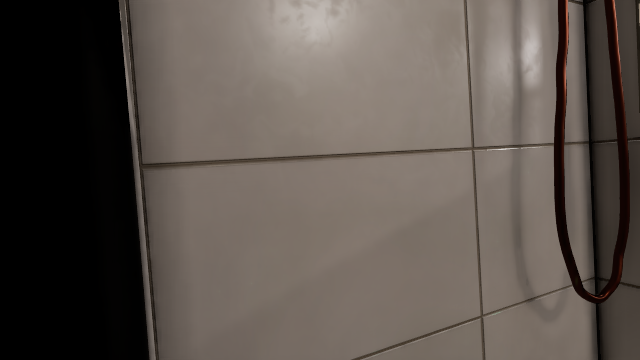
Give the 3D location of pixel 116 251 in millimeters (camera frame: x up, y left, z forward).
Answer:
(-6, 16, 28)

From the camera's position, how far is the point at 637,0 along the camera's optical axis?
594 mm

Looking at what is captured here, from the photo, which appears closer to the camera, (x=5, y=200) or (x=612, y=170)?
(x=5, y=200)

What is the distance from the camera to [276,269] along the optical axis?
40.5 cm

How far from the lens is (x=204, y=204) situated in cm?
37.1

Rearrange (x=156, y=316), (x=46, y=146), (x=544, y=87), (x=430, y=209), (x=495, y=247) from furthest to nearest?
(x=544, y=87) > (x=495, y=247) > (x=430, y=209) > (x=46, y=146) > (x=156, y=316)

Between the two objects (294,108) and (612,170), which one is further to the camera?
(612,170)

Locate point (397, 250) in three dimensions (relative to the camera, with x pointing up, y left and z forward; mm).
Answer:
(-92, -102, 478)

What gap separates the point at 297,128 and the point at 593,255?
2.058 feet

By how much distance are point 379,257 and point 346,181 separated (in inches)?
4.28

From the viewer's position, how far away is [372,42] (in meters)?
0.460

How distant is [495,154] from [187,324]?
484 millimetres

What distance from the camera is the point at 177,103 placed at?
35.9cm

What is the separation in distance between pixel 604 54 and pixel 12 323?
88.6cm

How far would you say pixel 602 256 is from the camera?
668 millimetres

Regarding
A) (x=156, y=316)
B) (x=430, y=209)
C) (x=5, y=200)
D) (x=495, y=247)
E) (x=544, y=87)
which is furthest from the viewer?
(x=544, y=87)

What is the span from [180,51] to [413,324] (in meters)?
0.435

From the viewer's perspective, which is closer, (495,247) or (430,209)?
(430,209)

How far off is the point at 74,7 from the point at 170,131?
1.207 ft

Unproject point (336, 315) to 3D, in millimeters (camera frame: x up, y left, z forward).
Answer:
(-163, -20, 438)

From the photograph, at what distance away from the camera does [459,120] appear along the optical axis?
1.729ft

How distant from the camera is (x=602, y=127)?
652mm

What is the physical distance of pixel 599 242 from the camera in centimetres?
67.1
